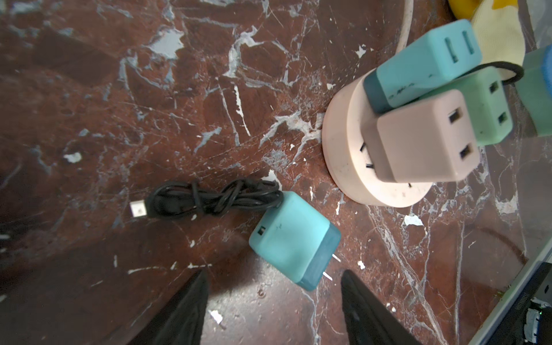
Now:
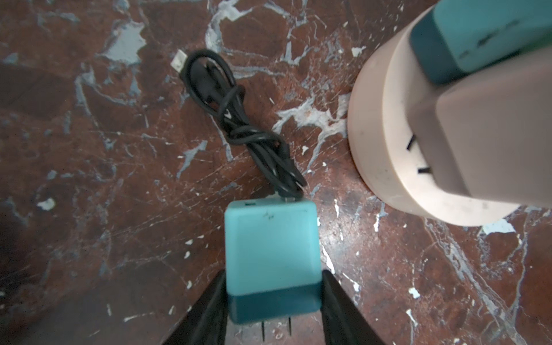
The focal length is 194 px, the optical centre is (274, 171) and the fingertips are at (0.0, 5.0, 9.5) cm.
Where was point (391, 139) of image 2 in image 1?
[351, 143]
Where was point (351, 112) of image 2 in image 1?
[324, 126]
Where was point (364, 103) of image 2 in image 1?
[333, 120]
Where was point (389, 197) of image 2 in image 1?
[347, 187]
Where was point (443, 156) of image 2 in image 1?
[380, 156]
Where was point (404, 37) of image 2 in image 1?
[360, 83]
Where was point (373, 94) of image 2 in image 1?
[340, 115]
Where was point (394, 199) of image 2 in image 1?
[350, 190]
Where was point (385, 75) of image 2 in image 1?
[348, 103]
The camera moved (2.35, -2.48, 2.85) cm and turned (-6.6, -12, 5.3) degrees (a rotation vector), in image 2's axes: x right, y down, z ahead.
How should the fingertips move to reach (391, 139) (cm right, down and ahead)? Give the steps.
In image 1: (351, 143)
Lens distortion: small
With the camera's turn undone = (351, 143) rotated by (6.6, 12, -5.3) degrees = (402, 105)
Parallax in y = 105 − 139 = -34 px
Pixels from centre = 105 − 171 = -66 px
Depth = (focal length × move down − pixels from centre × move ahead) / parallax = (194 × (-2.48) − (-66) × 2.85) / (-34) = (-481.12 − (-188.1)) / (-34) = -293.02 / (-34) = 8.6 cm
Right of the camera = (x − centre x) × depth / focal length = (391 − 274) × 8.6 / 194 = 5.2 cm
Down from the camera = (y − centre y) × depth / focal length = (139 − 171) × 8.6 / 194 = -1.4 cm
Offset = (right, down, depth) − fingertips = (5.2, -1.4, 8.6) − (0.0, 5.0, 9.5) = (5.2, -6.4, -0.9) cm
Between the fingers? no
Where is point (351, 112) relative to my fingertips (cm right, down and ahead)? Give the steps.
In image 1: (324, 126)
Lens distortion: small
With the camera's turn undone = (324, 126) rotated by (6.6, 12, -5.3) degrees = (367, 90)
Parallax in y = 90 − 112 = -22 px
Pixels from centre = 90 − 171 = -81 px
Depth = (focal length × move down − pixels from centre × move ahead) / parallax = (194 × (-2.48) − (-81) × 2.85) / (-22) = (-481.12 − (-230.85)) / (-22) = -250.27 / (-22) = 11.4 cm
Right of the camera ≈ 4.6 cm
Down from the camera ≈ -3.3 cm
Offset = (right, down, depth) − fingertips = (4.6, -3.3, 11.4) − (0.0, 5.0, 9.5) = (4.6, -8.3, 1.9) cm
Between the fingers? no
